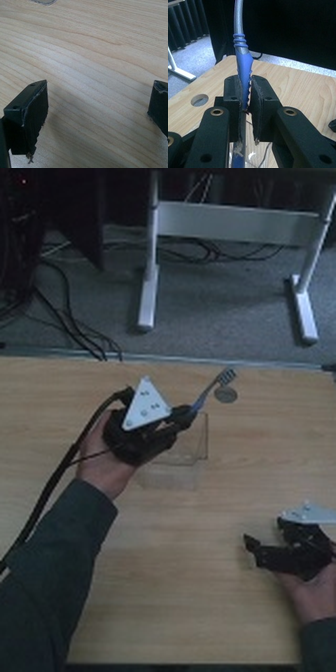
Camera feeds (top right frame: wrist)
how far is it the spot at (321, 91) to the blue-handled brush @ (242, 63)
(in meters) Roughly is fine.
0.36 meters
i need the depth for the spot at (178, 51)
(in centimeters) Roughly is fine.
208 centimeters
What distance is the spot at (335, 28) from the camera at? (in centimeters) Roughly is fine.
75 centimeters
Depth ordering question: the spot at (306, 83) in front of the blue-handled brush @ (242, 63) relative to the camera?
No
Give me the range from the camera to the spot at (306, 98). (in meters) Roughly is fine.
0.39 meters
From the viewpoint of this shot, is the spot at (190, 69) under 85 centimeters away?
No
